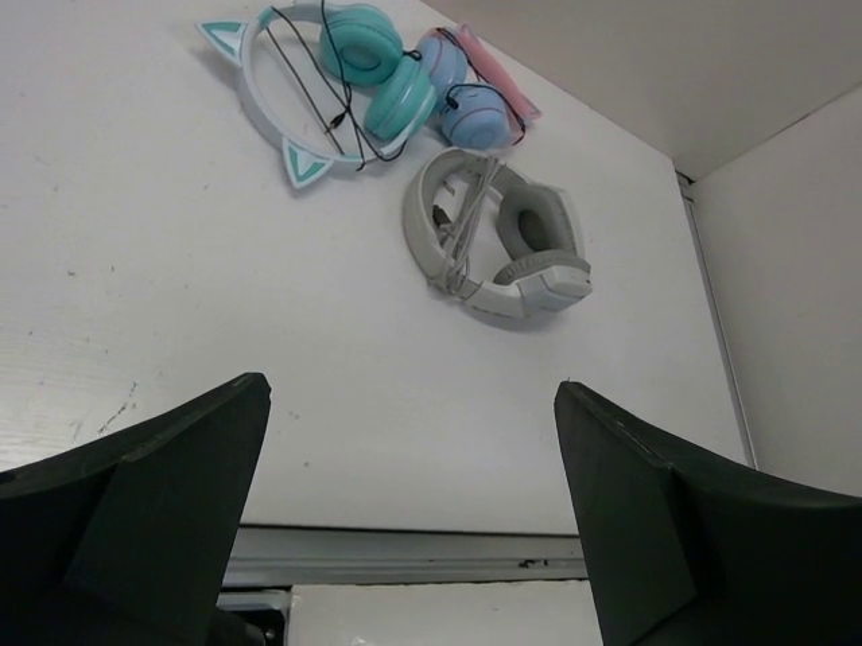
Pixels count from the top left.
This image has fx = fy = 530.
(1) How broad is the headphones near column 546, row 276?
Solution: Approximately 8.5 inches.
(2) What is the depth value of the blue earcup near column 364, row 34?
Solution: Depth: 21.0 inches.
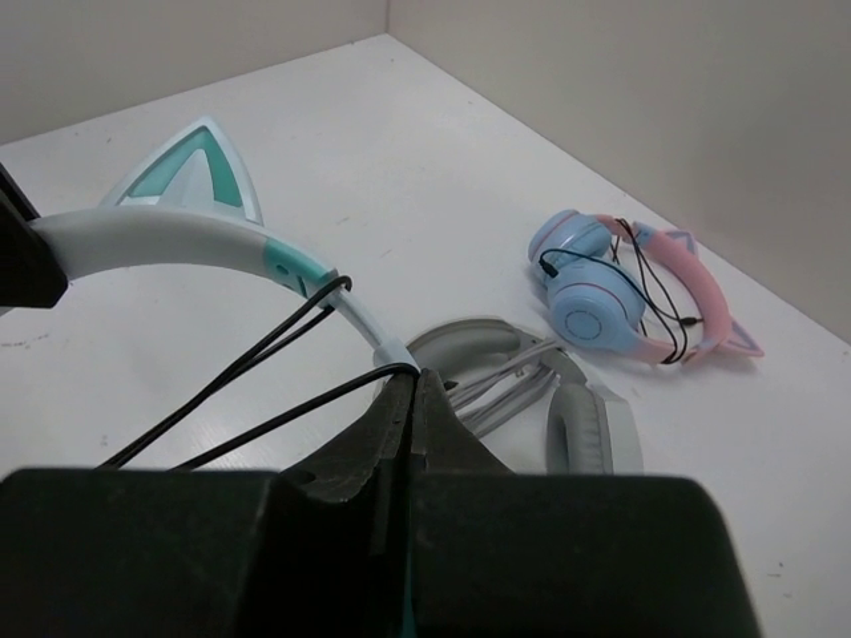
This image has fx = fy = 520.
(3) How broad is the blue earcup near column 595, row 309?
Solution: Approximately 3.3 inches.
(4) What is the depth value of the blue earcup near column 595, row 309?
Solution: Depth: 17.7 inches.
